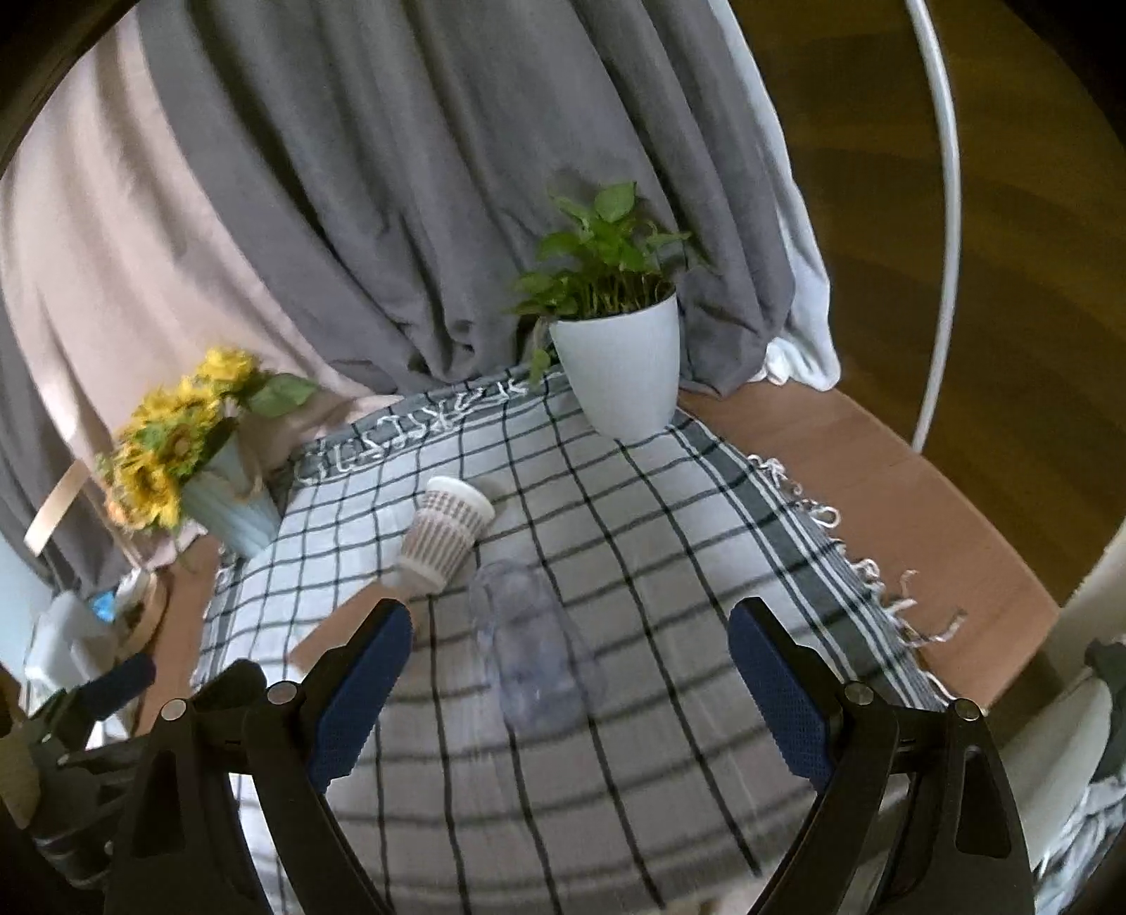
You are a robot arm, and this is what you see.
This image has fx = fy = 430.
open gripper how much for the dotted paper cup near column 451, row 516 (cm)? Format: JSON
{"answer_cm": 5.9}
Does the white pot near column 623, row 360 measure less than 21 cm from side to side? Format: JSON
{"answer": true}
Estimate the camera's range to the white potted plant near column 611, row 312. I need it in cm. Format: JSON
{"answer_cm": 41.3}
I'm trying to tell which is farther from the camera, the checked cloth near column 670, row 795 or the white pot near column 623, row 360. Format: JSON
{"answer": "white pot"}
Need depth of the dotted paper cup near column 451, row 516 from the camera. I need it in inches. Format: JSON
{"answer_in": 14.8}
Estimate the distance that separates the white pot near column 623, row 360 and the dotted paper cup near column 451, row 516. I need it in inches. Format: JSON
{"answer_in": 8.6}
